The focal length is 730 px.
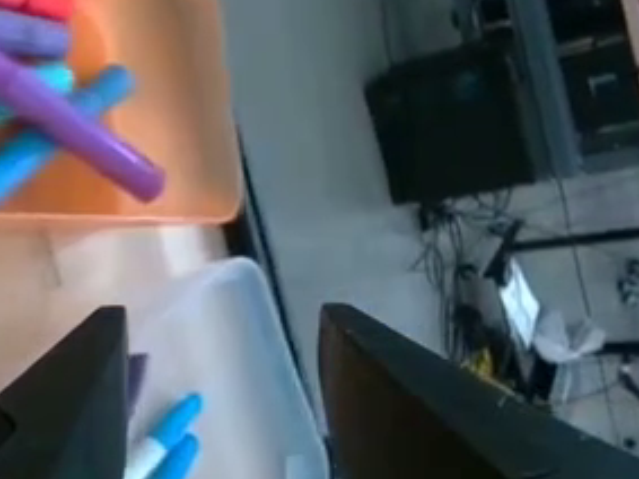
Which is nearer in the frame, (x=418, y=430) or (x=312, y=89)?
(x=418, y=430)

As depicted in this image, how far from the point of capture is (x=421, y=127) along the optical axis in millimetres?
2559

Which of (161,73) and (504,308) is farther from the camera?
(504,308)

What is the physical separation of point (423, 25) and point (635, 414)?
2200 mm

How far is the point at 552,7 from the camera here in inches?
104.48

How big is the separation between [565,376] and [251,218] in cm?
319.4

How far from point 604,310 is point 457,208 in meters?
1.511

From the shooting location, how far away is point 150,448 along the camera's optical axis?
1.093 feet

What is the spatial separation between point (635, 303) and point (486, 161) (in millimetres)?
1938

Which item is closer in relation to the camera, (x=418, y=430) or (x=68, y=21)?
(x=418, y=430)

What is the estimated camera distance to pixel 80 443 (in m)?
0.069

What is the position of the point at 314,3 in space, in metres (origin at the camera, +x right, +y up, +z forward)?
(-0.020, 0.757, 2.372)

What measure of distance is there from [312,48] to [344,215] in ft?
1.735

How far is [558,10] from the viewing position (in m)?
2.649

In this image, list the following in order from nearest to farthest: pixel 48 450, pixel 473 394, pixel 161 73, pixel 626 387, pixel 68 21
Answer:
pixel 48 450, pixel 473 394, pixel 68 21, pixel 161 73, pixel 626 387

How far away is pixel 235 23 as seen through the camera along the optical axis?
1964mm

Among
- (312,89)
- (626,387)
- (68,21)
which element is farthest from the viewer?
(626,387)

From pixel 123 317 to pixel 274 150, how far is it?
194.8cm

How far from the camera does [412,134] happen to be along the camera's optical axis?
8.469 ft

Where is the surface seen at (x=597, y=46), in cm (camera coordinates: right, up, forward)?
(88.4, 63.4, 259.7)

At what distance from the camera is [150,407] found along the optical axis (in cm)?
34.9

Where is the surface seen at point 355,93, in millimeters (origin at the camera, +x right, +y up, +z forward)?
(110, 488, 2511)

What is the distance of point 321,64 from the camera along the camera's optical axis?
233.9 cm
